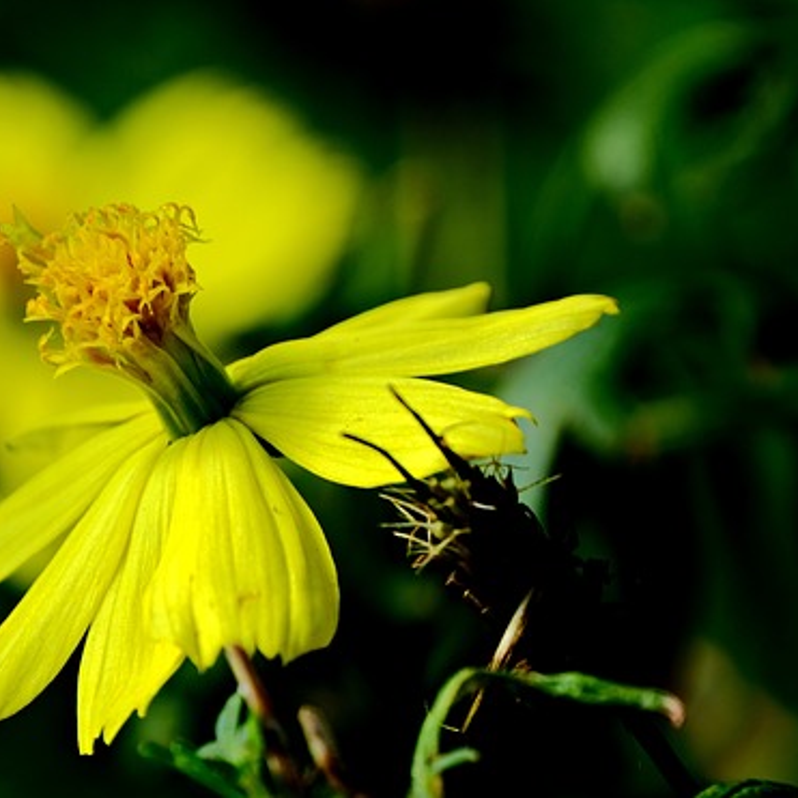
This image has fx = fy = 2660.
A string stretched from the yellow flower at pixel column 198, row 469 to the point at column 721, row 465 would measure 6.8cm.
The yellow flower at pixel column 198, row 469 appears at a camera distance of 15.2cm.
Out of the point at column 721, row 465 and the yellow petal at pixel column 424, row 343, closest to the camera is the yellow petal at pixel column 424, row 343.
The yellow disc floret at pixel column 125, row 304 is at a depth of 16.8cm.
